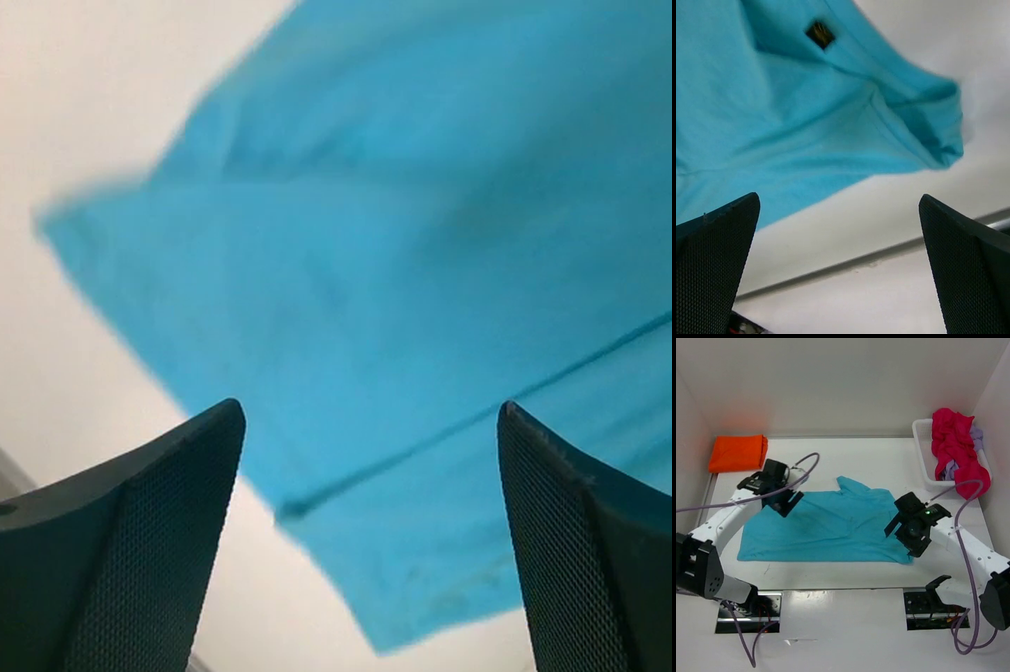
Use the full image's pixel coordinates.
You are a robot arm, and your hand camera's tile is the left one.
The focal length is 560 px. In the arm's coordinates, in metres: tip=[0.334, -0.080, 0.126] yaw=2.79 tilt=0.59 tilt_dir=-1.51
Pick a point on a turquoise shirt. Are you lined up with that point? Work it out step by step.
Turquoise shirt: at (502, 211)
Going straight down, the gripper lands at: (441, 300)
Gap right in the image ≈ 0.025 m
Gap up in the image ≈ 0.040 m
Image right, in the arm's axes = (cos(yaw), sin(yaw)) = (cos(2.79), sin(2.79)) = (-0.939, 0.344)
Image up, in the arm's axes = (-sin(yaw), cos(yaw)) = (-0.344, -0.939)
Move = gap right × image right + gap up × image up = 0.025 × (-0.939, 0.344) + 0.040 × (-0.344, -0.939) = (-0.037, -0.029) m
Target = tip + move = (0.334, -0.080) + (-0.037, -0.029) = (0.297, -0.109) m
Distance to move = √((-0.037)² + (-0.029)²) = 0.047 m
Lined up (within 0.02 m)? 0.047 ≥ 0.02, so no
